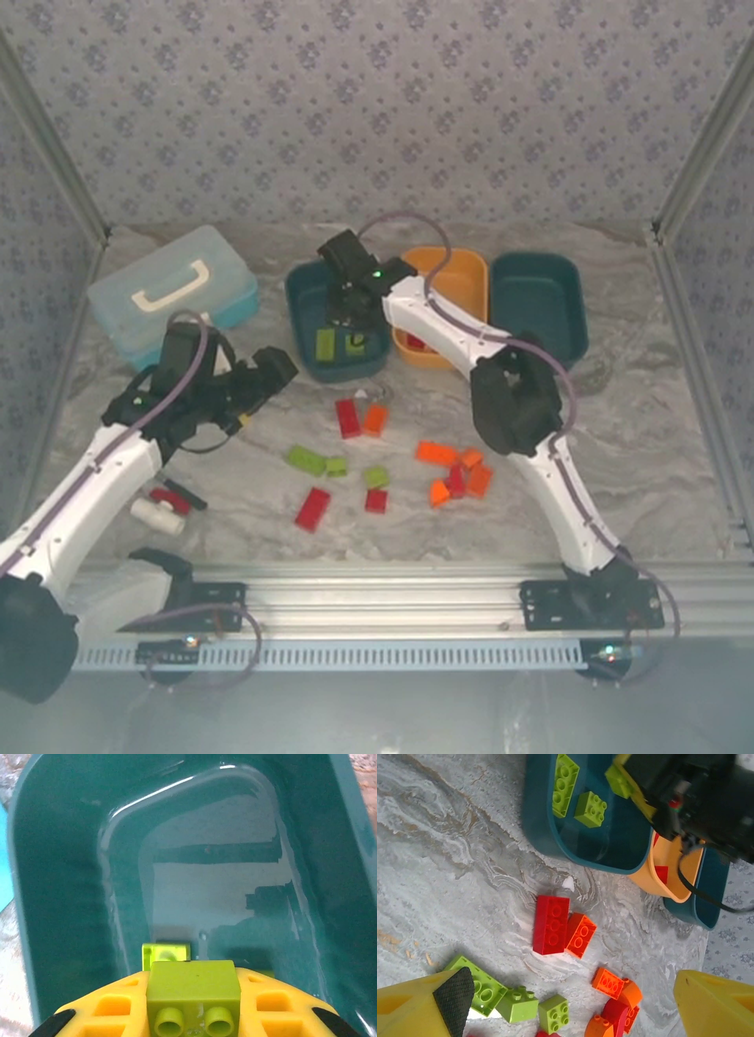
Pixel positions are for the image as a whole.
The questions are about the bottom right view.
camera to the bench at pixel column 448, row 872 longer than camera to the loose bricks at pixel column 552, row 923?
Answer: No.
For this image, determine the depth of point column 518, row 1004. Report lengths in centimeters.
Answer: 22.3 centimeters.
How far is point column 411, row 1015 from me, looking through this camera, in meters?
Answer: 0.061 meters.
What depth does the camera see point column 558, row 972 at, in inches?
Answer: 11.7 inches.
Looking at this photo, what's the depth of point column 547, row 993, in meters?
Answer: 0.286 meters.
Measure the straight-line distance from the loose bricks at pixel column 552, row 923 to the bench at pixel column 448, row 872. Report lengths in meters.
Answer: 0.117 meters.
